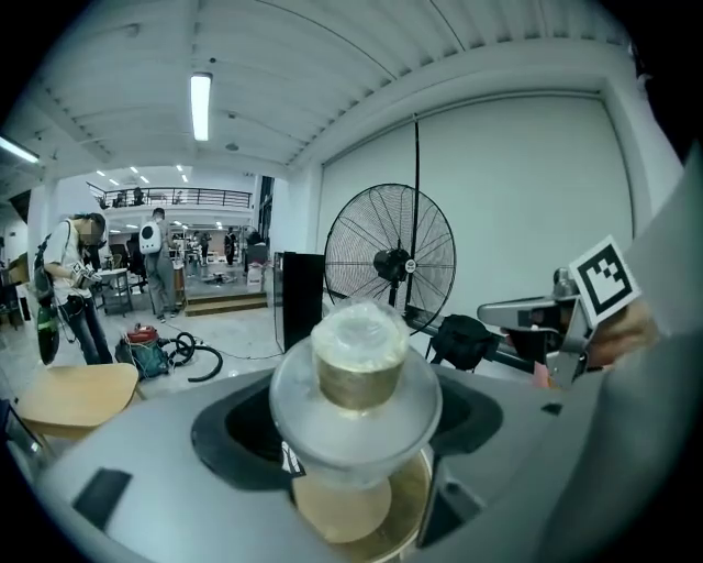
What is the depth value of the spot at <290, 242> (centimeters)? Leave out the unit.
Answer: 320.0
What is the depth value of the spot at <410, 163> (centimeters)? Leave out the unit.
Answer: 140.0
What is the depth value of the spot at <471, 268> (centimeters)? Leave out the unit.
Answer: 114.9
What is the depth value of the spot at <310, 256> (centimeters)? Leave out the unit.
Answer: 149.0
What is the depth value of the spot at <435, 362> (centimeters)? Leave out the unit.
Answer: 116.7
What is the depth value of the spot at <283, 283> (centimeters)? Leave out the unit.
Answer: 138.6
